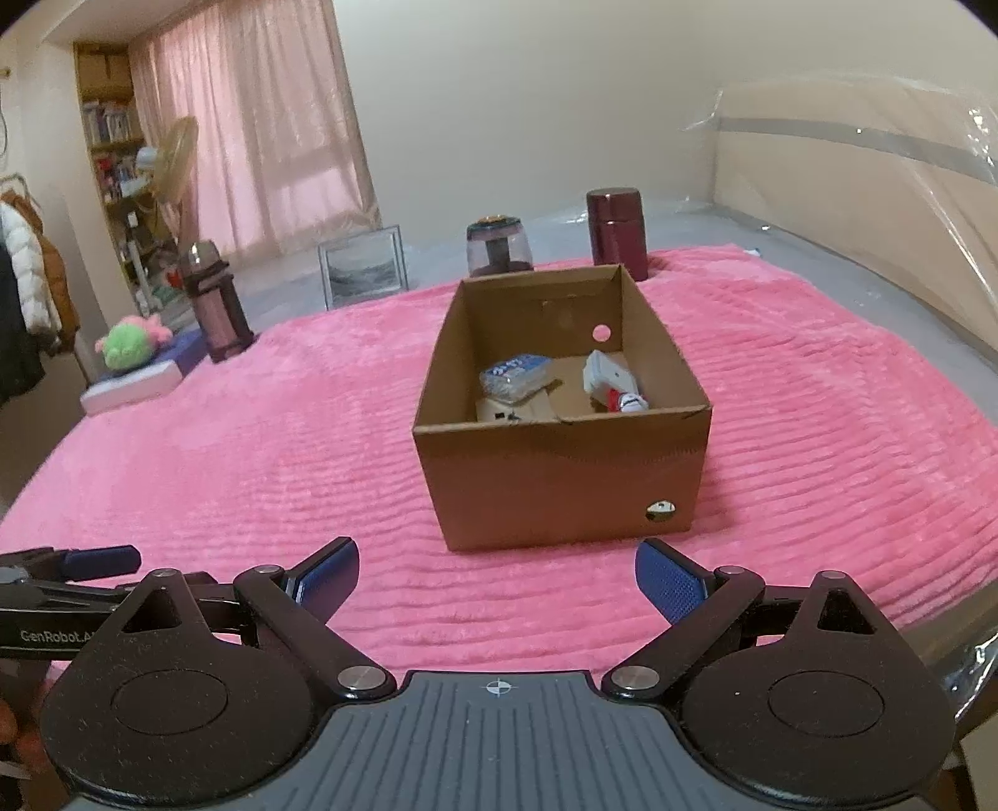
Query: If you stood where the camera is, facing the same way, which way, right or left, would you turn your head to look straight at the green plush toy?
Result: left
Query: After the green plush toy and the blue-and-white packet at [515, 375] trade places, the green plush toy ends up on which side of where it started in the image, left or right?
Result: right
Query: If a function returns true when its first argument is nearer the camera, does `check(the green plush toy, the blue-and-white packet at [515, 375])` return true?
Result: no
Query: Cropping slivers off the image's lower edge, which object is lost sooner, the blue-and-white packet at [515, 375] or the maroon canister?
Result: the blue-and-white packet
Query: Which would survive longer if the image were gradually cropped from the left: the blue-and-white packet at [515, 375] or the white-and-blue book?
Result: the blue-and-white packet
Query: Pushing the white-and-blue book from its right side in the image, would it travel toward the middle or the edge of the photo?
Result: the edge
